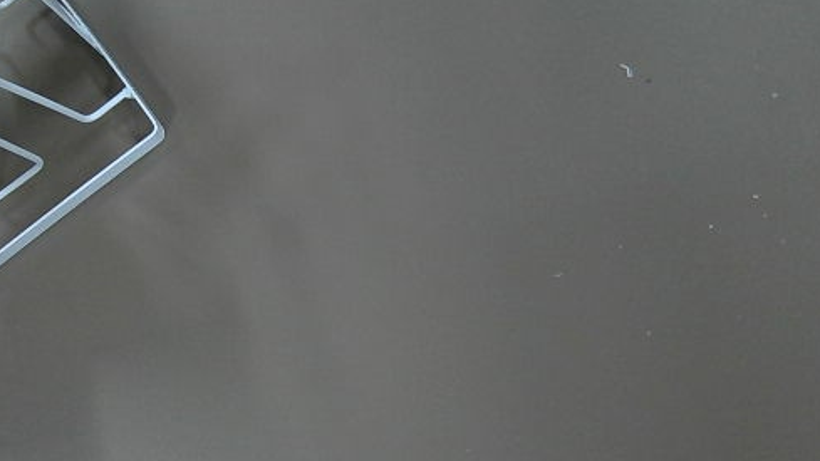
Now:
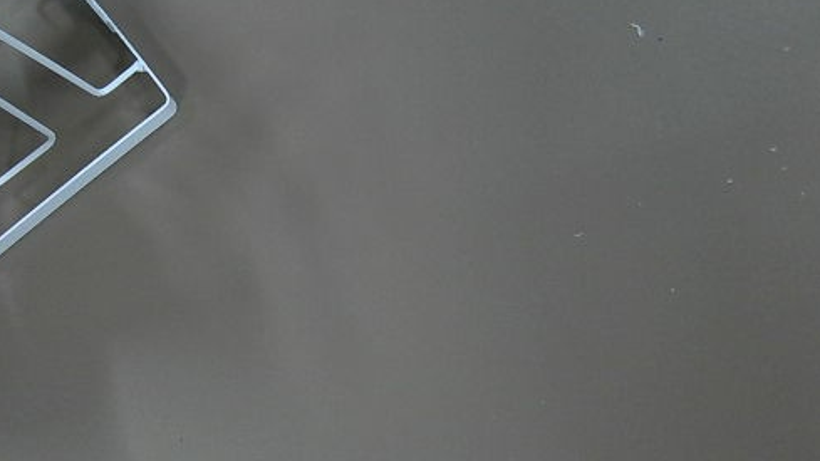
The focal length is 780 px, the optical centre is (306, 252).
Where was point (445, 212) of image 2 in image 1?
[427, 247]
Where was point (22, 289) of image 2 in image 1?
[9, 310]
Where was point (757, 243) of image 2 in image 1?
[734, 290]
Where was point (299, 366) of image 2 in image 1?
[278, 395]
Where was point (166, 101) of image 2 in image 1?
[154, 128]
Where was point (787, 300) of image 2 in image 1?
[760, 348]
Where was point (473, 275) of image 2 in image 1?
[452, 312]
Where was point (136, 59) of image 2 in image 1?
[124, 86]
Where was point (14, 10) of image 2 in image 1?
[2, 31]
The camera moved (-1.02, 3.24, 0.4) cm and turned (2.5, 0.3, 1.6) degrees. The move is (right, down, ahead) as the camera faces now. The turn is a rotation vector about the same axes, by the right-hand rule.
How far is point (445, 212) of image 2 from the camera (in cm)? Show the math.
Same point in image 1: (427, 247)
Lens distortion: small
With the camera's turn undone = (427, 247) rotated by (-2.5, -0.3, -1.6) degrees = (423, 278)
Parallax in y = 278 - 212 = 66 px
Pixels from centre = 278 - 252 = 26 px
Depth = (focal length * move down - pixels from centre * move ahead) / parallax = (780 * 3.24 - 26 * 0.4) / 66 = (2527.2 - 10.4) / 66 = 2516.8 / 66 = 38.1 cm
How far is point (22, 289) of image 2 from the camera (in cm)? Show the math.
Same point in image 1: (9, 310)
Lens distortion: small
With the camera's turn undone = (9, 310) rotated by (-2.5, -0.3, -1.6) degrees = (5, 353)
Parallax in y = 353 - 289 = 64 px
Pixels from centre = 353 - 252 = 101 px
Depth = (focal length * move down - pixels from centre * move ahead) / parallax = (780 * 3.24 - 101 * 0.4) / 64 = (2527.2 - 40.4) / 64 = 2486.8 / 64 = 38.9 cm
